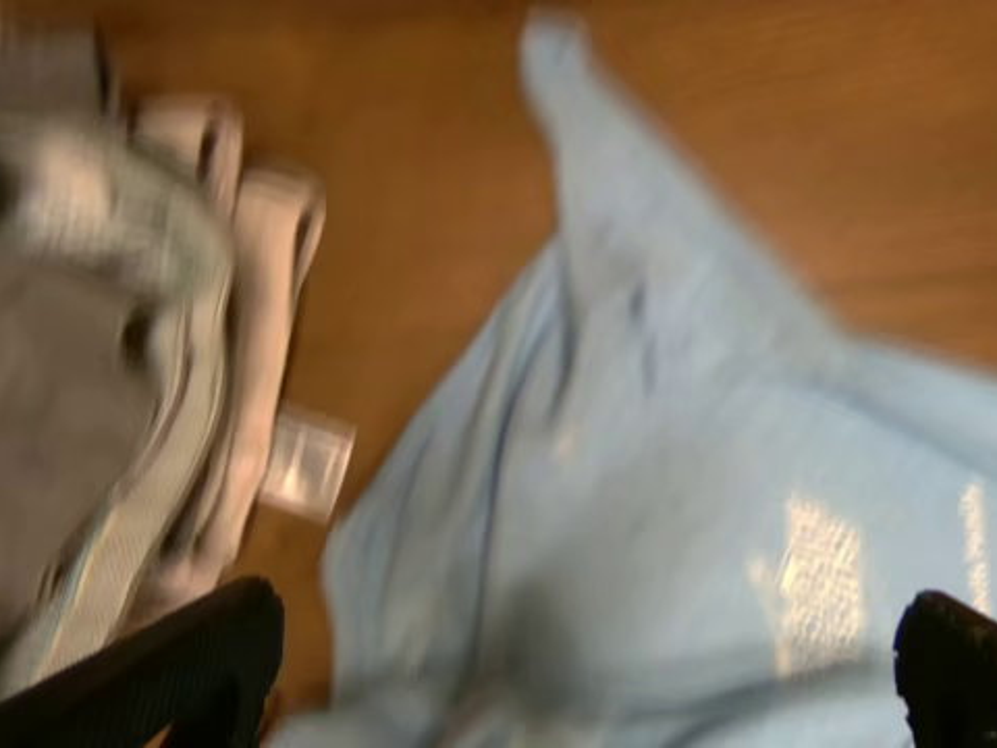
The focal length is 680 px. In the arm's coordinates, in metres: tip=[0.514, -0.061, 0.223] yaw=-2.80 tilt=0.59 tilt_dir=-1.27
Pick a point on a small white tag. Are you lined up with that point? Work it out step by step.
Small white tag: at (312, 439)
Where the gripper would land: (577, 511)
Gap right in the image ≈ -0.126 m
Gap up in the image ≈ 0.032 m
Image right, in the arm's axes = (cos(yaw), sin(yaw)) = (cos(-2.80), sin(-2.80)) = (-0.942, -0.335)
Image up, in the arm's axes = (-sin(yaw), cos(yaw)) = (0.335, -0.942)
Move = gap right × image right + gap up × image up = -0.126 × (-0.942, -0.335) + 0.032 × (0.335, -0.942) = (0.129, 0.012) m
Target = tip + move = (0.514, -0.061) + (0.129, 0.012) = (0.643, -0.049) m
Length of the move = √(0.129² + 0.012²) = 0.130 m
Lined up (within 0.02 m)? 0.130 ≥ 0.02, so no
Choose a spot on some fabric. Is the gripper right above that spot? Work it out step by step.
Fabric: at (690, 476)
Where the gripper would land: (577, 511)
Gap right in the image ≈ 0.054 m
Gap up in the image ≈ 0.017 m
Image right, in the arm's axes = (cos(yaw), sin(yaw)) = (cos(-2.80), sin(-2.80)) = (-0.942, -0.335)
Image up, in the arm's axes = (-sin(yaw), cos(yaw)) = (0.335, -0.942)
Move = gap right × image right + gap up × image up = 0.054 × (-0.942, -0.335) + 0.017 × (0.335, -0.942) = (-0.045, -0.034) m
Target = tip + move = (0.514, -0.061) + (-0.045, -0.034) = (0.469, -0.095) m
Length of the move = √((-0.045)² + (-0.034)²) = 0.056 m
Lined up (within 0.02 m)? 0.056 ≥ 0.02, so no
